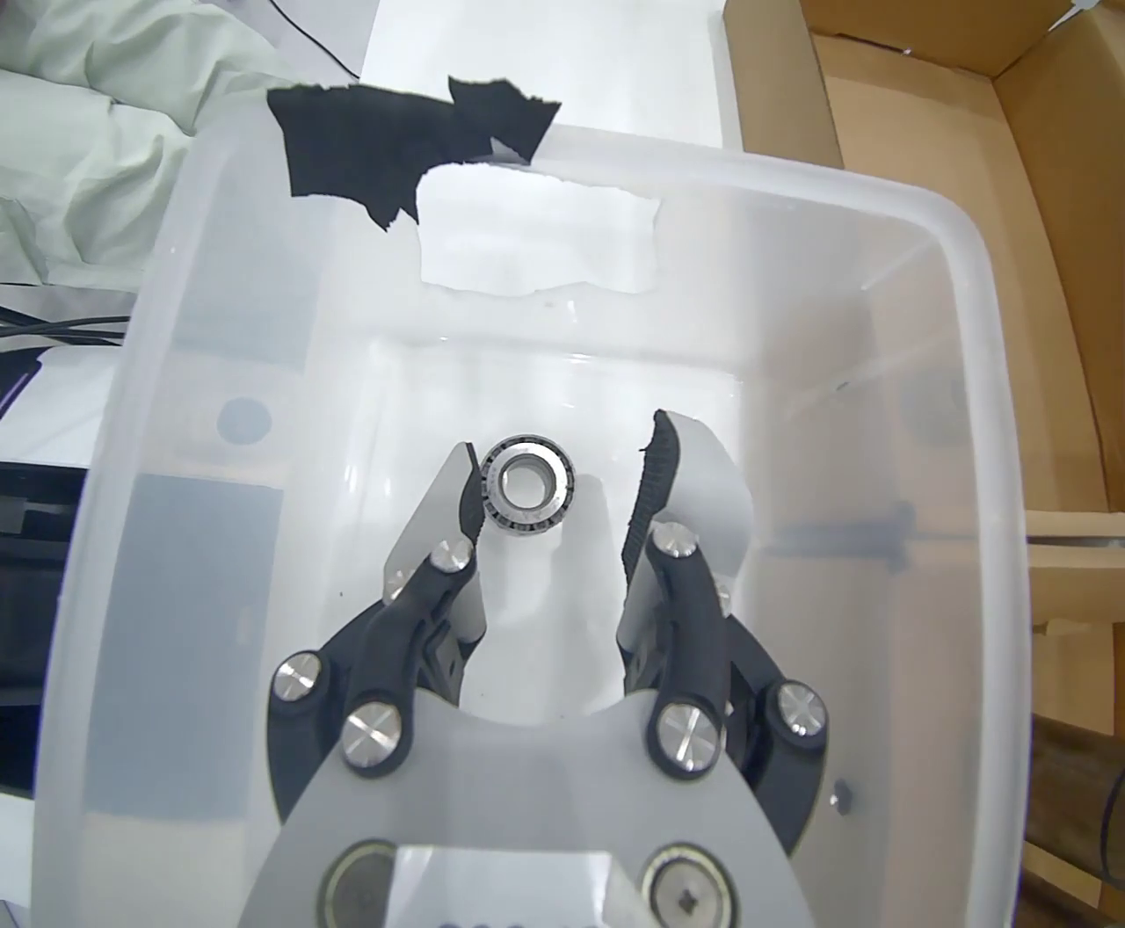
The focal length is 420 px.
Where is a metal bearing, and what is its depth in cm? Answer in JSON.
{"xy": [537, 459], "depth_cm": 16.5}
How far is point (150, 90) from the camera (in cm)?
35.7
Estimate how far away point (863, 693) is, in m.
0.110
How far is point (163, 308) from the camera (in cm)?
8.7
